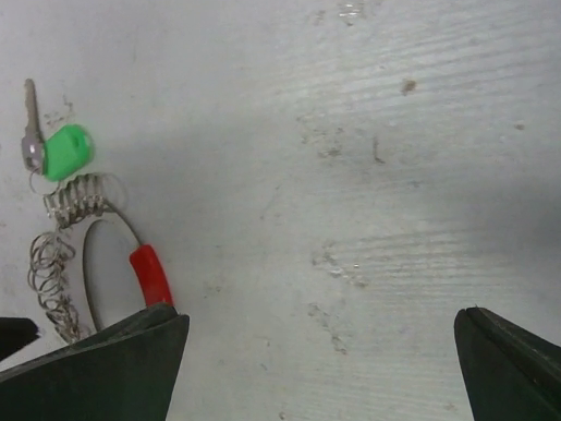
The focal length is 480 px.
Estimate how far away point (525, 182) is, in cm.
17.2
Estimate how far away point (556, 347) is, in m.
0.10
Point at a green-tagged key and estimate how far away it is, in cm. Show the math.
Position in the image: (70, 145)
Endpoints: (53, 135), (76, 170)
Apparent size = √((76 − 53)² + (170 − 135)²) = 42 px
True size ≈ 2.3 cm
Distance from the camera = focal length × true size ÷ apparent size = 480 × 2.3 ÷ 42 = 26.3 cm
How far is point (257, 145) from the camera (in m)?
0.21
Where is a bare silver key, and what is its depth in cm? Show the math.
Position in the image: (31, 144)
Endpoints: (32, 82), (32, 171)
Apparent size = 171 − 82 = 89 px
True size ≈ 5.4 cm
Distance from the camera = focal length × true size ÷ apparent size = 480 × 5.4 ÷ 89 = 29.1 cm
